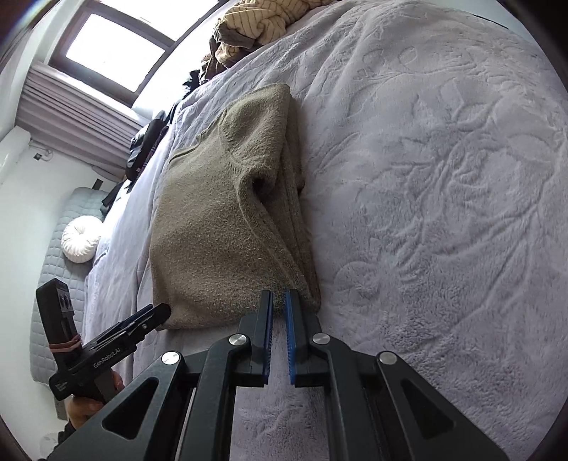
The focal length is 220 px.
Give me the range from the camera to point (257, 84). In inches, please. Depth: 11.4 inches.
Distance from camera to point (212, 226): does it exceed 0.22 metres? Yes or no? no
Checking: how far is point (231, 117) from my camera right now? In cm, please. Estimated at 21.3 centimetres.
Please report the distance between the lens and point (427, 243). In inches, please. Roughly 3.1 inches.
